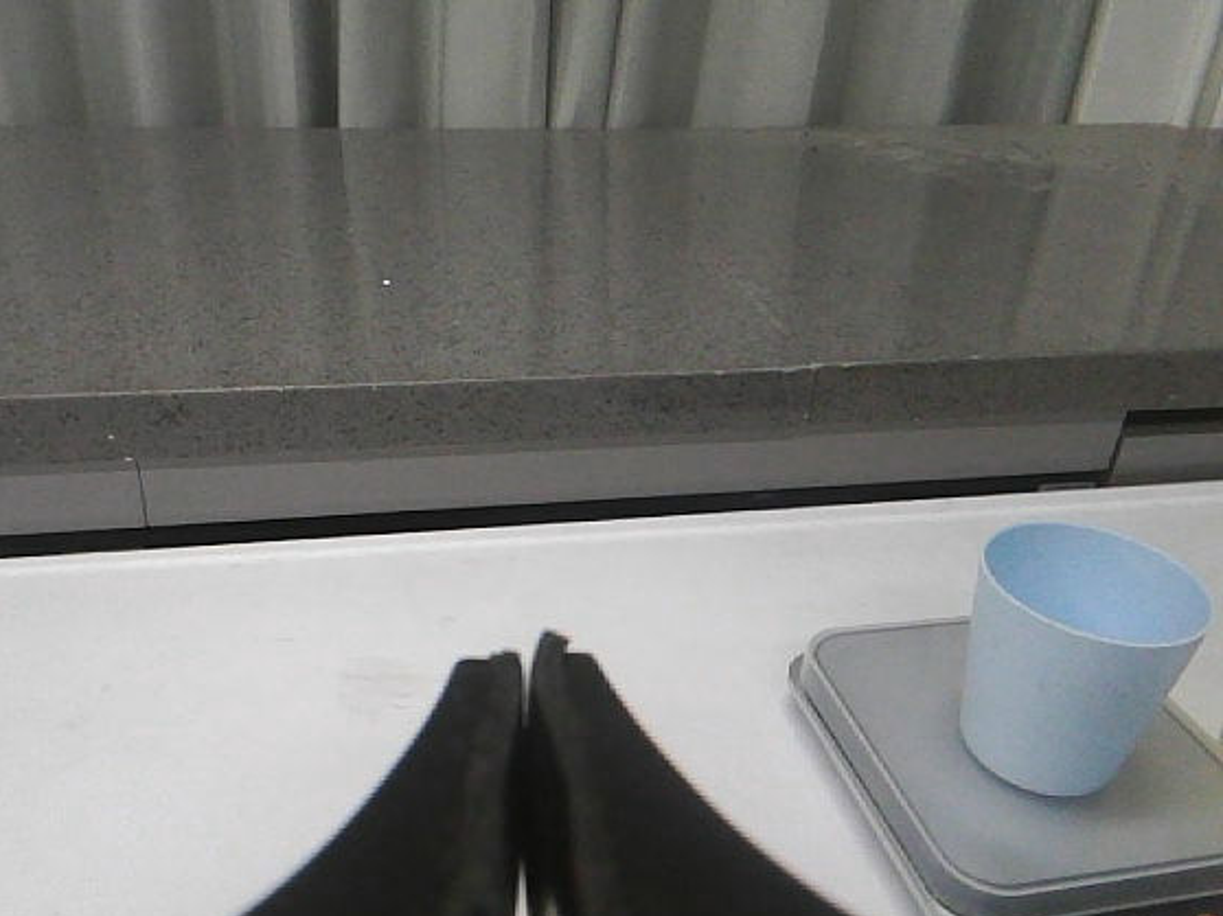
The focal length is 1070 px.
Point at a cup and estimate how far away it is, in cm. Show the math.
Pixel: (1044, 662)
Opposite edges: (1001, 777), (1121, 536)
Apparent span = √((1121 - 1001)² + (777 - 536)²) = 269 px
True span ≈ 10.0 cm
Depth = focal length · true span / apparent span = 1070 · 10.0 / 269 = 39.8 cm
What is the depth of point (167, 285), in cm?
68.0
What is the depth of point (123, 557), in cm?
58.6
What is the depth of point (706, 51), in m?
1.173
